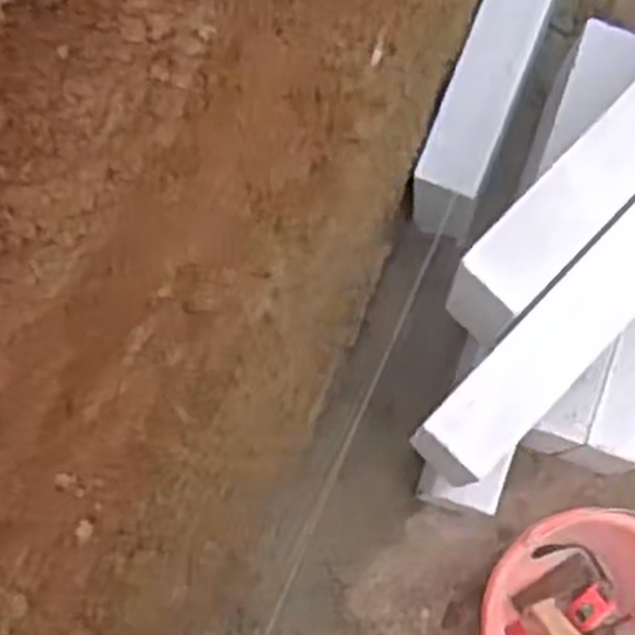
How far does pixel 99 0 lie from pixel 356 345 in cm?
86.6

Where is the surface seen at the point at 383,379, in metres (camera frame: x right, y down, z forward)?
(0.085, 0.080, 1.252)

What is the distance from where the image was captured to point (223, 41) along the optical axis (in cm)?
51.5

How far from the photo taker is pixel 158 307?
0.57 meters

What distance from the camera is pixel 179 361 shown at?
2.091ft

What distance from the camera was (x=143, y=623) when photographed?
80.3 centimetres

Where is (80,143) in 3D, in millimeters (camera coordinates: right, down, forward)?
(-97, -72, 445)

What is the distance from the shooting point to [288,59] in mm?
616

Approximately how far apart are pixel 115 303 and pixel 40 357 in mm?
62

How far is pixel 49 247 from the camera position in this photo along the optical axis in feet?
1.47

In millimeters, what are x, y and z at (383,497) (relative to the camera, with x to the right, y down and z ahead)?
(87, 234, 1281)

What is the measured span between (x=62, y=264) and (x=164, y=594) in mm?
448

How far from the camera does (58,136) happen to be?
435 millimetres

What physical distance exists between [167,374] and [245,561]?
650mm

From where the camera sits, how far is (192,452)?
0.76m

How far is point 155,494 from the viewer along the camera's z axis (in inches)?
28.04
